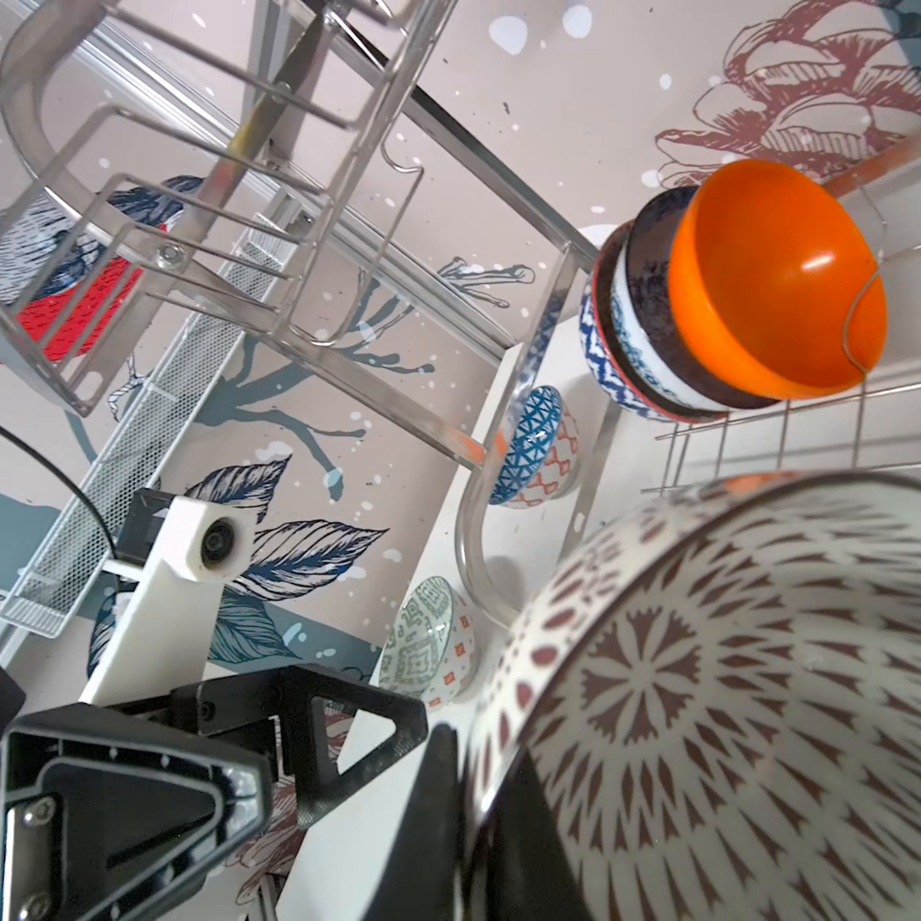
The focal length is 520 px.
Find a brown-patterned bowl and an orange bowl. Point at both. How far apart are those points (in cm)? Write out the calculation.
Brown-patterned bowl: pixel (763, 692), depth ≈ 12.8 cm
Orange bowl: pixel (773, 263), depth ≈ 26.7 cm
Offset across the image ≈ 16.8 cm
Depth offset = 26.7 − 12.8 = 13.9 cm
Straight-line distance = √(offset across the image² + depth offset²) = √(16.8² + 13.9²) = 21.8 cm
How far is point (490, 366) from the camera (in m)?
0.838
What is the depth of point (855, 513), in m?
0.102
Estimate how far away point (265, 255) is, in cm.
63.0
